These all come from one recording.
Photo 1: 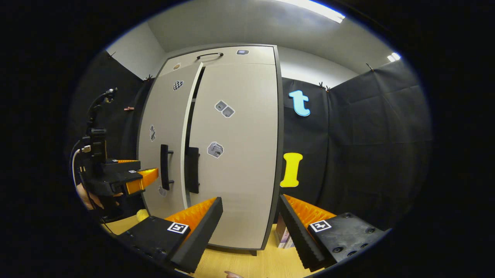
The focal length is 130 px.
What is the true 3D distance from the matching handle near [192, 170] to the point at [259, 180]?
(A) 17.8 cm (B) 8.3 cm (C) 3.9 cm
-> A
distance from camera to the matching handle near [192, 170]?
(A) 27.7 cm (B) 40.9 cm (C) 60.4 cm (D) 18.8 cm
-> A
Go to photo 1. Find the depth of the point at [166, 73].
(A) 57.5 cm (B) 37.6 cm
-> B
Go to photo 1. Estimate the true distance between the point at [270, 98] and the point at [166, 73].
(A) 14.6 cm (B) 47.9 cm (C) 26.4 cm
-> B
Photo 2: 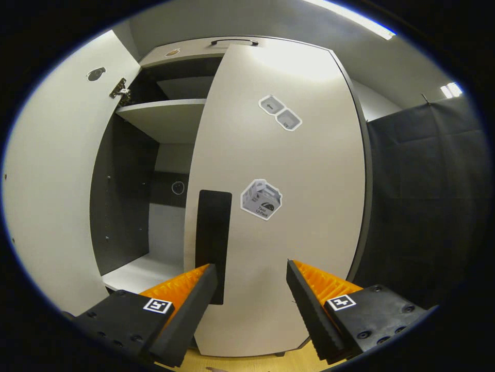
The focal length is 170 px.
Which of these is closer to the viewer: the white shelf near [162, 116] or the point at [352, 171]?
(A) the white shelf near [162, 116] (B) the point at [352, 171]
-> B
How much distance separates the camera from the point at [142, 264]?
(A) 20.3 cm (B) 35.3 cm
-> B
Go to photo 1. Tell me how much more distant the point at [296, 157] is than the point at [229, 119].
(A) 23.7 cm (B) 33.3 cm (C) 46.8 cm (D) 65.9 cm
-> D
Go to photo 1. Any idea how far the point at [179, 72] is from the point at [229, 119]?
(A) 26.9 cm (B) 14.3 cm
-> A
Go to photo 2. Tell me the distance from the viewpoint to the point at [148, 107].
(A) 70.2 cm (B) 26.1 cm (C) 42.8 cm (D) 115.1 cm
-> B
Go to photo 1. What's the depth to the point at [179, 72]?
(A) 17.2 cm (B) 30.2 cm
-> B
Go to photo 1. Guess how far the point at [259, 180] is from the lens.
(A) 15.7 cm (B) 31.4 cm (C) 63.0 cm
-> B
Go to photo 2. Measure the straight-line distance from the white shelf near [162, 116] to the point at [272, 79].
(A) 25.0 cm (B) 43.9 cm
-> A
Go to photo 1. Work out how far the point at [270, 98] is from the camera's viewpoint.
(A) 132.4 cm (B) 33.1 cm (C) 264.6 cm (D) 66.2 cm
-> B
